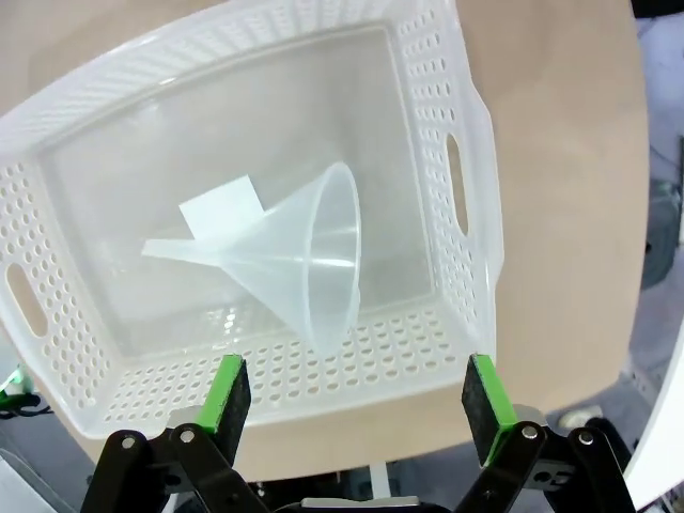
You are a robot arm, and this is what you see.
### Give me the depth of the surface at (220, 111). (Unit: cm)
21.6 cm

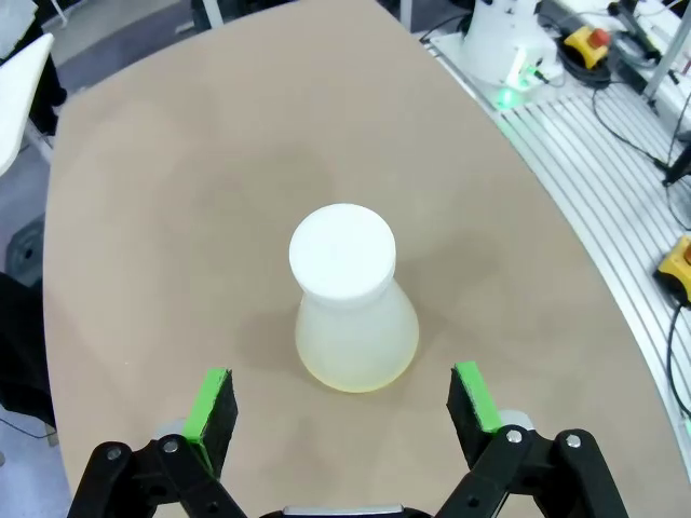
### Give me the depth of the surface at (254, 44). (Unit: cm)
53.1 cm

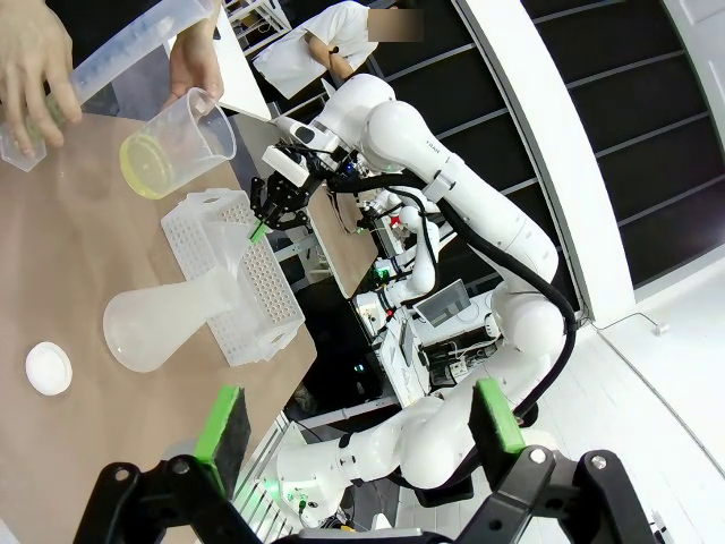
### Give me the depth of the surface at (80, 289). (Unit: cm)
40.2 cm

